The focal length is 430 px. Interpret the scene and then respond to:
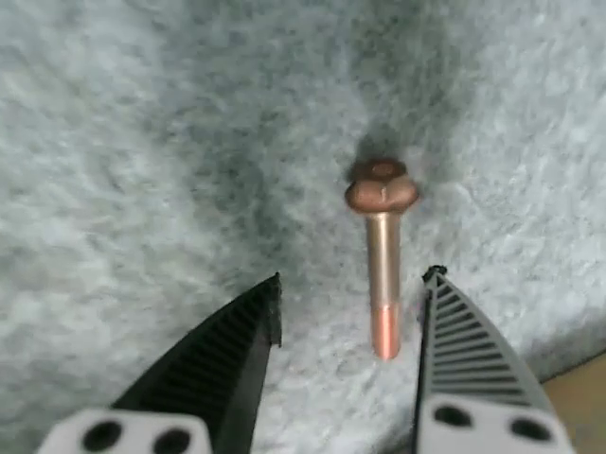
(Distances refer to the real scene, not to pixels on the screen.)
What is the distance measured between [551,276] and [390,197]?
0.096 metres

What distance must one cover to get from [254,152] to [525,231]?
10.4 cm

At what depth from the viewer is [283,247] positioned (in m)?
0.128

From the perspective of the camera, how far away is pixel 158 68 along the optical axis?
9.8 cm

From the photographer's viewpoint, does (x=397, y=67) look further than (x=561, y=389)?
No

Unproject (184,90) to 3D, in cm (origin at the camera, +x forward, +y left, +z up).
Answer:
(10.1, 2.8, 3.2)

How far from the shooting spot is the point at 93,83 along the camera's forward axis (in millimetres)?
96

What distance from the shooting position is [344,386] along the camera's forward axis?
164 millimetres

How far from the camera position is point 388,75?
0.374 feet

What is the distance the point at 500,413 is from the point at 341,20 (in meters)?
0.091

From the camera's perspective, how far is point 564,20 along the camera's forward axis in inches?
4.77

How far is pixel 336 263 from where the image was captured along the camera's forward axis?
136 millimetres

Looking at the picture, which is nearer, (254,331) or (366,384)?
(254,331)

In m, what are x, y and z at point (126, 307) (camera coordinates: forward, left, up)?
(0.122, 0.050, -0.023)

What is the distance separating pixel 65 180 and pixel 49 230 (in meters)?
0.014

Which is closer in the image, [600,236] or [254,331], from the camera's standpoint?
[254,331]

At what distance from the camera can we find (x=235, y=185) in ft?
0.379
